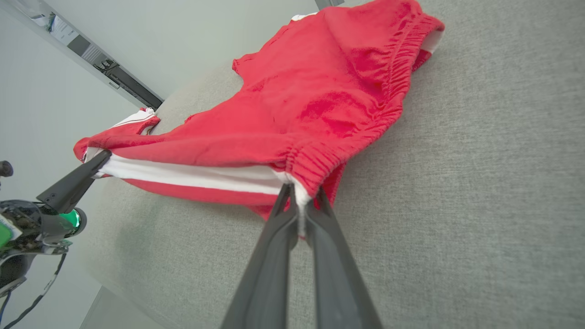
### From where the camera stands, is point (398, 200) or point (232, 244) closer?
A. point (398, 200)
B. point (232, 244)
A. point (398, 200)

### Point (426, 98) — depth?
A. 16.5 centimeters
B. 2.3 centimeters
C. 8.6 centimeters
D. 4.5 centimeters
A. 16.5 centimeters

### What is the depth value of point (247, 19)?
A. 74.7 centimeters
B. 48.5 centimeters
A. 74.7 centimeters

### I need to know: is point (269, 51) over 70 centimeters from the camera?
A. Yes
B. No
B. No

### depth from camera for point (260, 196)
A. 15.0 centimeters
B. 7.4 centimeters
A. 15.0 centimeters

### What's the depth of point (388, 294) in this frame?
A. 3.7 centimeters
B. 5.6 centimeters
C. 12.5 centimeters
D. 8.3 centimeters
C. 12.5 centimeters

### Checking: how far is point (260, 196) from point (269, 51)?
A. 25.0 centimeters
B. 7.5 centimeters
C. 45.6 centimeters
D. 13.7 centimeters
A. 25.0 centimeters

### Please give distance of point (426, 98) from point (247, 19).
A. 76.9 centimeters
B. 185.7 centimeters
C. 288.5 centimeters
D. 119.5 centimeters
A. 76.9 centimeters

